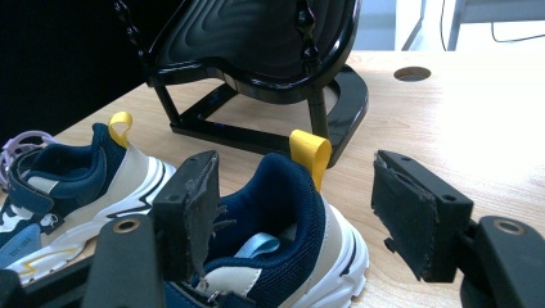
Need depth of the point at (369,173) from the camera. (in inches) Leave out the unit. 11.0
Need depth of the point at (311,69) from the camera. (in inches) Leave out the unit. 9.3
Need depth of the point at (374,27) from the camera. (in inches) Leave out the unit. 63.1
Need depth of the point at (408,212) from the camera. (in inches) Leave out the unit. 3.1
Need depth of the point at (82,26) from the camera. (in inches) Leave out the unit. 39.7
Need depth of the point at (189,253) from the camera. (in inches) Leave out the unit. 2.8
